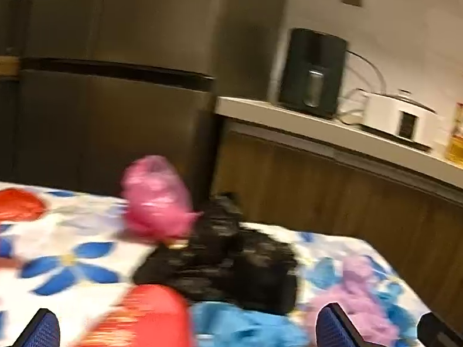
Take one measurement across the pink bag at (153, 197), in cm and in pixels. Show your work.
True size ≈ 7.2 cm
Edge pixels: (126, 199), (189, 196)
Size in the image = sqrt((189 - 126)^2 + (199 - 196)^2) = 63 px
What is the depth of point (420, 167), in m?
0.753
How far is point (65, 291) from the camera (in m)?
0.285
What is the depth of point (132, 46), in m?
0.871
